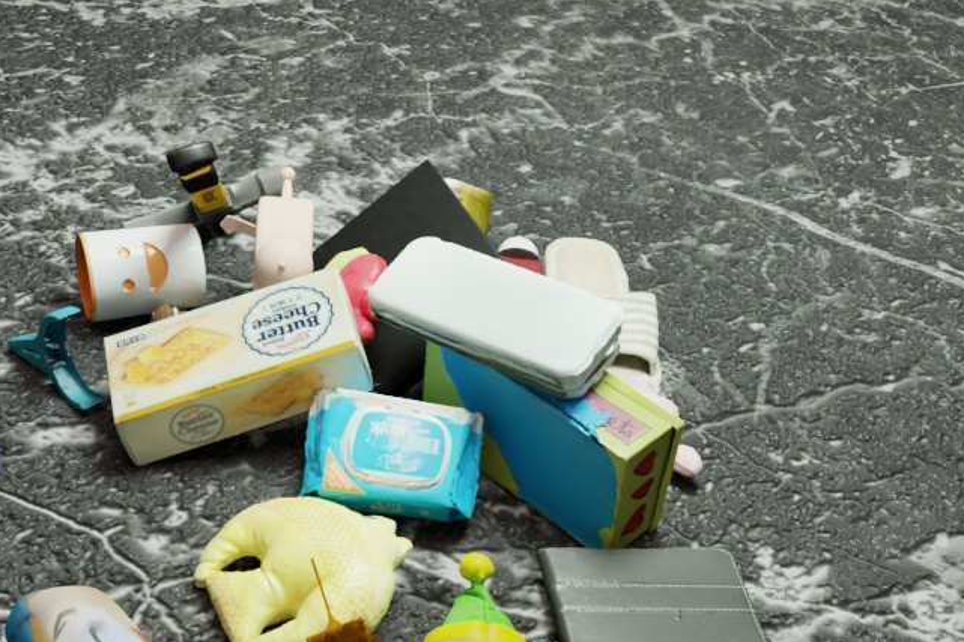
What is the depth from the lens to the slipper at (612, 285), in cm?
135.0
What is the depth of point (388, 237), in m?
1.286
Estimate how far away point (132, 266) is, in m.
1.244
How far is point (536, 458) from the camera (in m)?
1.102
